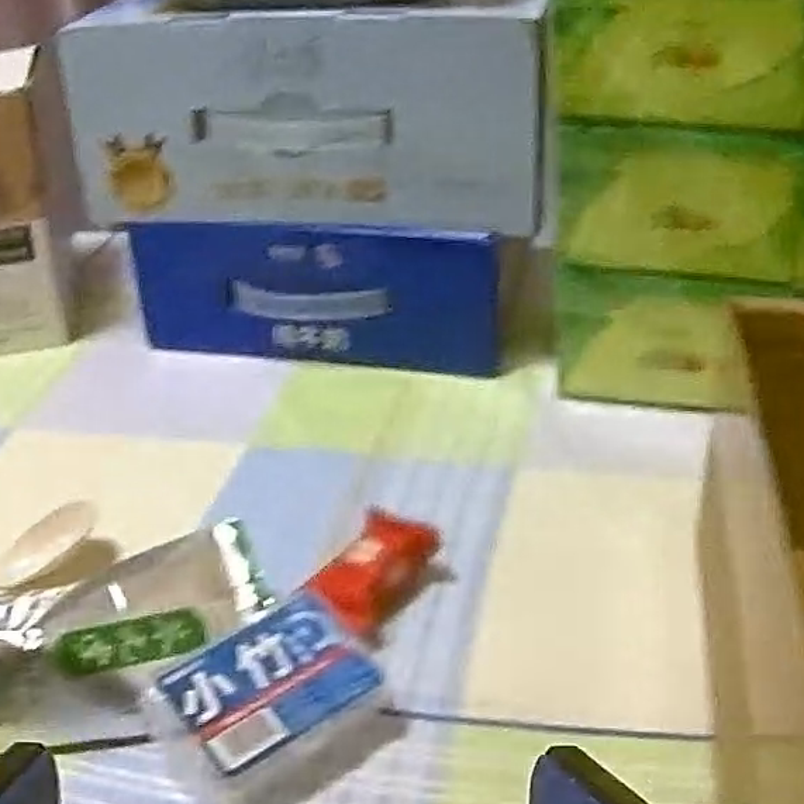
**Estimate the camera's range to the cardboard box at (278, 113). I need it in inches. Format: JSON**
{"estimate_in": 21.7}

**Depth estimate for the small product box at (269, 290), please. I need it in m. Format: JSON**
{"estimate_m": 0.621}

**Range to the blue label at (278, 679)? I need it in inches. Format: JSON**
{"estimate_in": 15.3}

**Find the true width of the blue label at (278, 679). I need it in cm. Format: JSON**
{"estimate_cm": 4.8}

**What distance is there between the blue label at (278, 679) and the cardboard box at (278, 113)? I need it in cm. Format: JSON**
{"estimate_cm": 32.4}

